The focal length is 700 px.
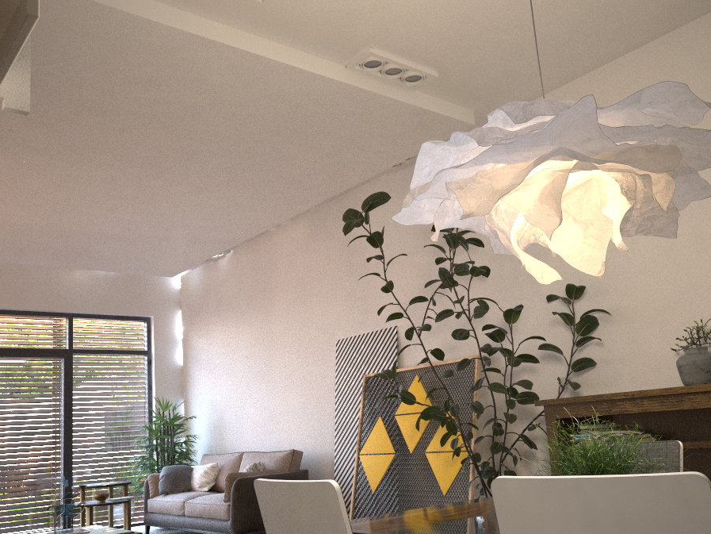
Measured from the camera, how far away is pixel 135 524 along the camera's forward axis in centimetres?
936

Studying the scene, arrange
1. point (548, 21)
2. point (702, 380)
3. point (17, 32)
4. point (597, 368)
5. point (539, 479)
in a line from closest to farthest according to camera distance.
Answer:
point (17, 32) < point (539, 479) < point (702, 380) < point (548, 21) < point (597, 368)

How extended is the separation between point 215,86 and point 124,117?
82 cm

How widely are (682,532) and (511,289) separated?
14.7ft

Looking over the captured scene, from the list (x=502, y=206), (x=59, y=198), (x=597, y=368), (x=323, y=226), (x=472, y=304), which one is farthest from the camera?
(x=323, y=226)

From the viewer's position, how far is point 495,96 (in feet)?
18.4

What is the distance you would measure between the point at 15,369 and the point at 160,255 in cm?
242

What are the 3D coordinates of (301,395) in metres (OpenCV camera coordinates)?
(-0.61, 1.45, 7.83)

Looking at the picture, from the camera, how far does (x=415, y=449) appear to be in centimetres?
635

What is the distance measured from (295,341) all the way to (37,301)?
12.1 feet

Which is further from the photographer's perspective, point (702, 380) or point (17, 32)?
point (702, 380)

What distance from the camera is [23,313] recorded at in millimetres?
9116

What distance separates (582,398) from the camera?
15.0ft

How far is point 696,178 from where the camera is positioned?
233 centimetres

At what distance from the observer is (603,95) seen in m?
5.22

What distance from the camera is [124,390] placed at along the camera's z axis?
9.79 meters

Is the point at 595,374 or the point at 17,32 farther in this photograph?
the point at 595,374

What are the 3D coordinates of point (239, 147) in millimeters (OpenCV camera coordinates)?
(-960, -983, 5872)

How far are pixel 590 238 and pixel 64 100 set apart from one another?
13.2ft

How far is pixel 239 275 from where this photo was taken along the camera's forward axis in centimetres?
916

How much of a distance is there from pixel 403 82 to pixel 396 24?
2.36 feet

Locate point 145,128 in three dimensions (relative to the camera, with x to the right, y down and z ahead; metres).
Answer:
(-1.60, -1.05, 5.40)

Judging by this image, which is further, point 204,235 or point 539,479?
point 204,235
